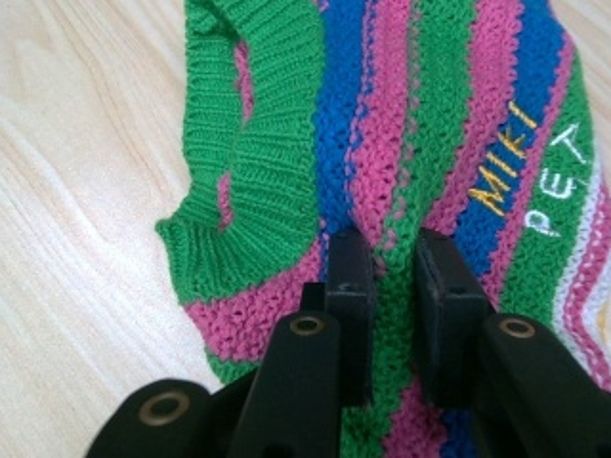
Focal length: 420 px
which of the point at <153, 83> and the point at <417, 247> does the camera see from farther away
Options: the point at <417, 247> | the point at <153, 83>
the point at <153, 83>
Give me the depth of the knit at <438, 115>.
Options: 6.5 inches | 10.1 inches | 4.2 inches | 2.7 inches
4.2 inches
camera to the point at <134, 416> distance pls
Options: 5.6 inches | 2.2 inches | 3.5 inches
2.2 inches
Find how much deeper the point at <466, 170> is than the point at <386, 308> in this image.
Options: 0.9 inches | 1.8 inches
0.9 inches
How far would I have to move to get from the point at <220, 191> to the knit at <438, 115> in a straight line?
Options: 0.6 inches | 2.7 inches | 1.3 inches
2.7 inches
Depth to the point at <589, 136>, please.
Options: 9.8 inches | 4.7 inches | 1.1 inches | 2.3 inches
4.7 inches
